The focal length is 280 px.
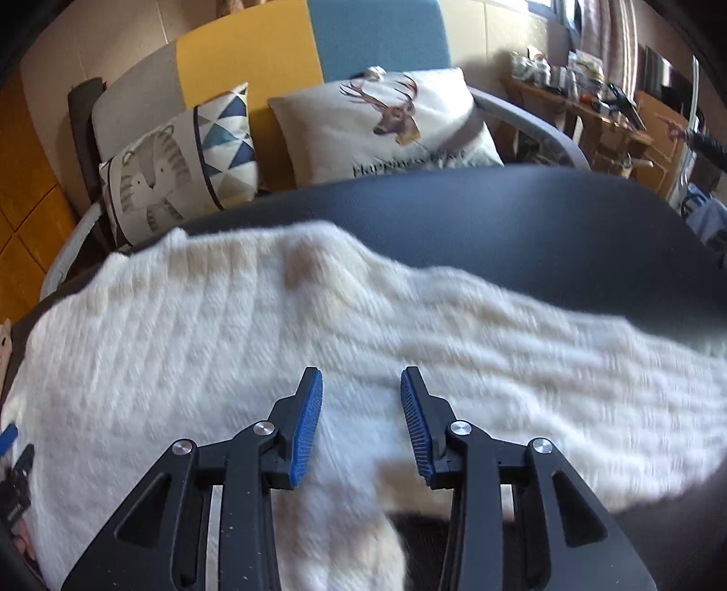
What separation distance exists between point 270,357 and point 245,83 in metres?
0.718

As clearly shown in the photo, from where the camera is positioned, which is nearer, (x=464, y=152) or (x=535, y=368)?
(x=535, y=368)

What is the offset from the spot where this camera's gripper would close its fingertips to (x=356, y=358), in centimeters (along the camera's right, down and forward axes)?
(-0.2, -1.0, 0.5)

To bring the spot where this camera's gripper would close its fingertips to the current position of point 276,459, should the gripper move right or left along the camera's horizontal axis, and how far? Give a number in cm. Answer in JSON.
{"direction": "left", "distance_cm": 2.4}

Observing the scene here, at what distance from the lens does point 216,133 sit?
501 mm

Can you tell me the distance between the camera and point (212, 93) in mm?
502

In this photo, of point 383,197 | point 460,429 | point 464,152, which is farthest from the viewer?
point 464,152

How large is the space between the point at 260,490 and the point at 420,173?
28.2 cm

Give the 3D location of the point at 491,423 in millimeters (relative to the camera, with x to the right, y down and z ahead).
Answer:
(57, 51, 101)

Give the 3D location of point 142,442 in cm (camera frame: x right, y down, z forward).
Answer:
(-12.4, 8.0, 11.0)

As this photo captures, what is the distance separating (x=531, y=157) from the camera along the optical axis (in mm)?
906

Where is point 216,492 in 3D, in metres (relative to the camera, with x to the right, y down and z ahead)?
(-0.069, 0.093, 0.101)

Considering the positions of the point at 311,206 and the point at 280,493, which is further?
the point at 311,206

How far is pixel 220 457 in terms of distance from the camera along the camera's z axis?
0.223 feet

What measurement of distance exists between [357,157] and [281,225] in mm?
389

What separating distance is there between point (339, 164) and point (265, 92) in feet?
1.039

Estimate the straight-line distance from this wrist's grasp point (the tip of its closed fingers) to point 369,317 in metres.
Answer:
0.034

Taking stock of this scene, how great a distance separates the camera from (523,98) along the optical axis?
0.738 m

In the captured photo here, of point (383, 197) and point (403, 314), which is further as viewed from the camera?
point (383, 197)

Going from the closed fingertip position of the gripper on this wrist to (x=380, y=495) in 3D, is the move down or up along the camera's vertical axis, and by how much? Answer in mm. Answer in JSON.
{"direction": "down", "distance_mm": 39}

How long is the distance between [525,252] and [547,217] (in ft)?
0.210

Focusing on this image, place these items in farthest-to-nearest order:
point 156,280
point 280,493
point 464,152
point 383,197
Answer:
point 464,152
point 383,197
point 156,280
point 280,493

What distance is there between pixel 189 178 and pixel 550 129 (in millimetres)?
805

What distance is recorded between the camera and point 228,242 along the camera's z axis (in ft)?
0.610

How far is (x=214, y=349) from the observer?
0.145 metres

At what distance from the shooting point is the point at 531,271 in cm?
16.2

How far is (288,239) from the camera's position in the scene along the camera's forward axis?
0.170 m
